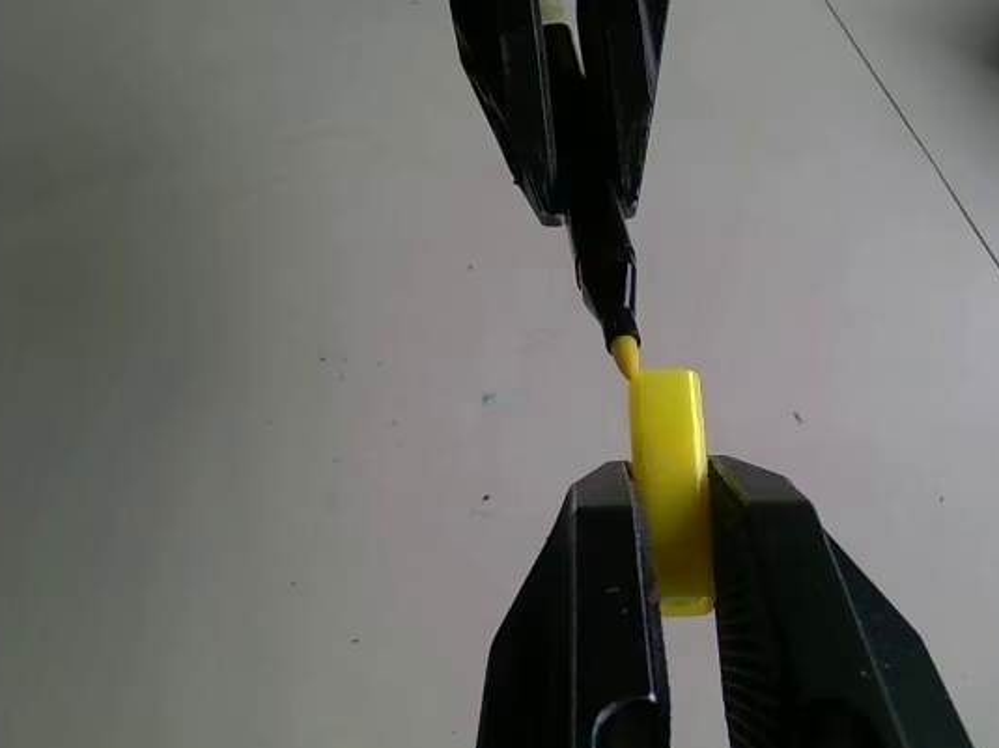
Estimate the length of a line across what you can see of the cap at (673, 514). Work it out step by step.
True span ≈ 3.2 cm
Opposite edges: (664, 370), (680, 616)
Apparent span = √((680 − 664)² + (616 − 370)²) = 247 px
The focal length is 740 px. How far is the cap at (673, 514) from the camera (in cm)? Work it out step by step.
Depth = focal length × true span / apparent span = 740 × 3.2 / 247 = 9.6 cm
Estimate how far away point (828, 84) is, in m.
0.347
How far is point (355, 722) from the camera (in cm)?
18.3
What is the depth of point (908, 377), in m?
0.254
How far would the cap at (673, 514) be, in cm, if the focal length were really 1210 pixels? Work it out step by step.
Depth = focal length × true span / apparent span = 1210 × 3.2 / 247 = 15.7 cm
